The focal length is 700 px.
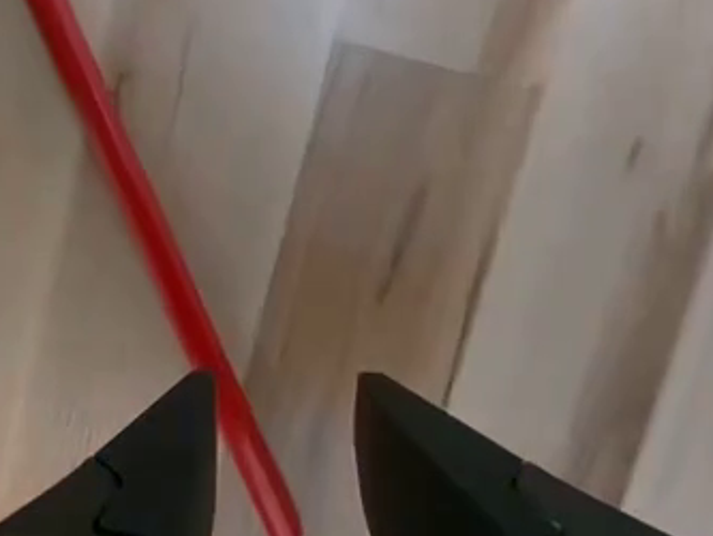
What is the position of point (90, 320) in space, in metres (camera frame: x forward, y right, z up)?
(0.138, -0.055, -0.011)

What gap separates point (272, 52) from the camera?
13.9 centimetres

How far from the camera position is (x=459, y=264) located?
150mm

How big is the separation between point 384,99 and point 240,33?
32mm

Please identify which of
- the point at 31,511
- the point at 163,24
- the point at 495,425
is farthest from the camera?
the point at 495,425

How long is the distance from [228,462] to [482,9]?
107 millimetres

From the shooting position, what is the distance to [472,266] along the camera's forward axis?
0.151 metres

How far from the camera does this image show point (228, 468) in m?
0.146

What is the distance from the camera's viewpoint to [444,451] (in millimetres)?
79

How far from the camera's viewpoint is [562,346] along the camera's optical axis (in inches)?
6.15

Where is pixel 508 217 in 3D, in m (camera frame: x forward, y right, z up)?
(0.151, 0.030, 0.010)

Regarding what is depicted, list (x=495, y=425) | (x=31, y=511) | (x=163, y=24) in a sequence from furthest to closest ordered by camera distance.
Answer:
(x=495, y=425) → (x=163, y=24) → (x=31, y=511)

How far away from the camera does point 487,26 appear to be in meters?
0.146

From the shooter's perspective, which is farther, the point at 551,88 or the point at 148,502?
the point at 551,88

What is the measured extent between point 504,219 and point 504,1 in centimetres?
4.3

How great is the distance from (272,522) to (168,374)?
39 millimetres

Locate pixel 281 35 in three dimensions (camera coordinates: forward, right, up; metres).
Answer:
(0.139, -0.015, 0.046)

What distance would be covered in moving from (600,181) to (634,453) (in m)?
0.060

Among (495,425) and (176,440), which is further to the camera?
(495,425)

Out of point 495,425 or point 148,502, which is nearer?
point 148,502

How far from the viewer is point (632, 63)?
0.500ft

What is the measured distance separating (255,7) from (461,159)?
0.169 ft

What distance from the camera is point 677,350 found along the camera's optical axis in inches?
6.33
